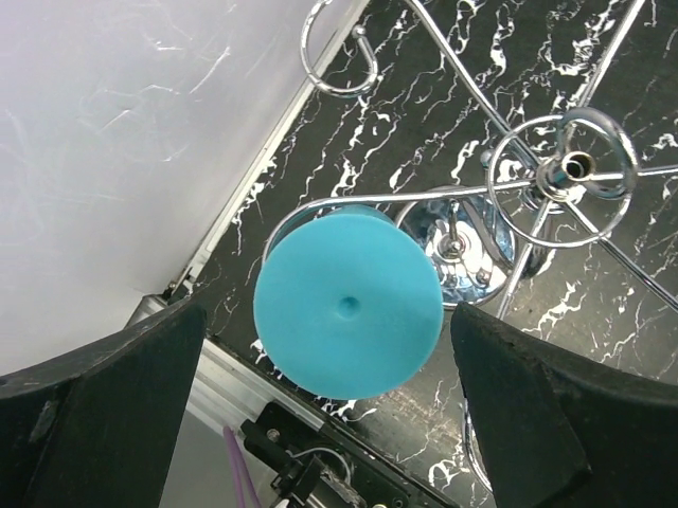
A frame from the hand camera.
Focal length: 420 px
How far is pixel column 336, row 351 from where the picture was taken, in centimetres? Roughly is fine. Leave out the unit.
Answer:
17
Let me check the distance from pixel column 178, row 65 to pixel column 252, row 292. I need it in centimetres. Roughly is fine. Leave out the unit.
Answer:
27
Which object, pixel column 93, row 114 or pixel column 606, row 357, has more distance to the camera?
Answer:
pixel column 606, row 357
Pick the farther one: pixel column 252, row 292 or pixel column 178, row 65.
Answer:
pixel column 252, row 292
